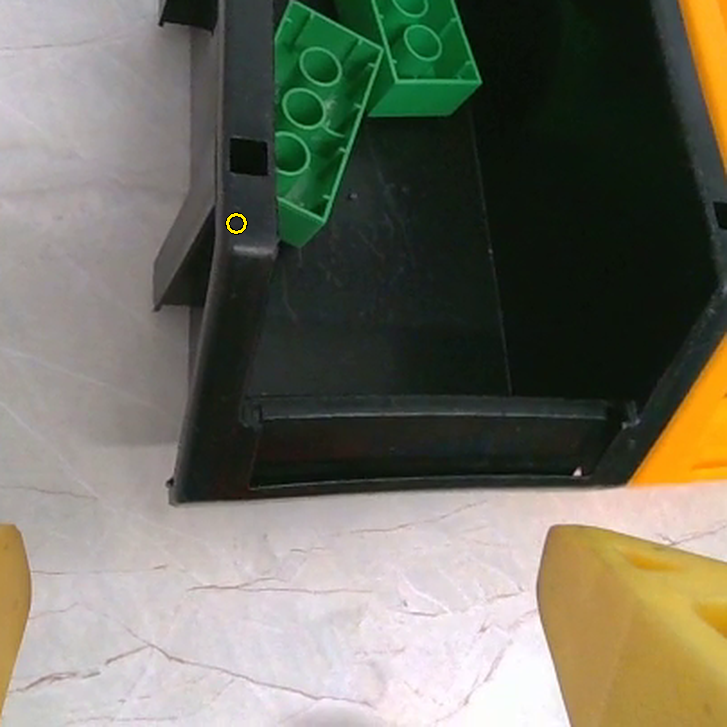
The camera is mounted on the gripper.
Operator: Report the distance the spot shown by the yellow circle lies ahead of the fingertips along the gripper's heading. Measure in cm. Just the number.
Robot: 4.3
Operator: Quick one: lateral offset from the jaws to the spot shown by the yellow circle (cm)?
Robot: 0.8 to the left
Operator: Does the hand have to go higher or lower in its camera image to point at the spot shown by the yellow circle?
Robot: up
